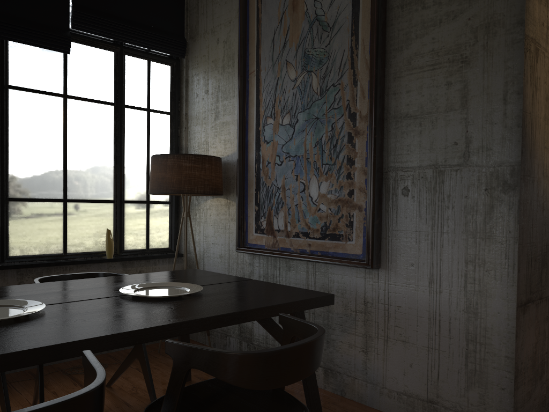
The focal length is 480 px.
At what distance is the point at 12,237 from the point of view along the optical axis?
4438 mm

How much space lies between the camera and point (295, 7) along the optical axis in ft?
13.8

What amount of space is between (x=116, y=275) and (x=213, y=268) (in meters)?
1.42

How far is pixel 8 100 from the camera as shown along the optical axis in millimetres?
4376

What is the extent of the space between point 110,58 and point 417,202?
3.57 metres

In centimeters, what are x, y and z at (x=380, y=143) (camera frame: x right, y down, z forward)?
(80, -59, 359)

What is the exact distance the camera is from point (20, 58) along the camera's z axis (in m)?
4.43

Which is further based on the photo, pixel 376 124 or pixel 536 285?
pixel 376 124

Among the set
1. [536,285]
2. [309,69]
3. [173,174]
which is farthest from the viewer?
[173,174]

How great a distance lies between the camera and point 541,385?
131 inches

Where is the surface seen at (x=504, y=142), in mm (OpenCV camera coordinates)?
(1448, -497, 2995)

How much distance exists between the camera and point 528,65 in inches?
116

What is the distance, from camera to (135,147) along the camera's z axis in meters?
5.26

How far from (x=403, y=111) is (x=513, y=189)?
99 cm

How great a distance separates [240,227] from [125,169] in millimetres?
1498

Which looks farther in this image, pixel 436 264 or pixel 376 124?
pixel 376 124

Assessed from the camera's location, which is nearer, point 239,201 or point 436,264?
point 436,264

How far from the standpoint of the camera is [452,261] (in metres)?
3.25

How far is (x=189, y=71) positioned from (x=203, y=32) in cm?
47

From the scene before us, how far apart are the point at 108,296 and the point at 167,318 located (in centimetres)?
73

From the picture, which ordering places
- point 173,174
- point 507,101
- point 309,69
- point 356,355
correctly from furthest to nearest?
point 173,174, point 309,69, point 356,355, point 507,101

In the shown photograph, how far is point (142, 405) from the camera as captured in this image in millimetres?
3717

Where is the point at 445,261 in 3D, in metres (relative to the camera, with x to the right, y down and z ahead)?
(1.18, 0.28, 3.29)
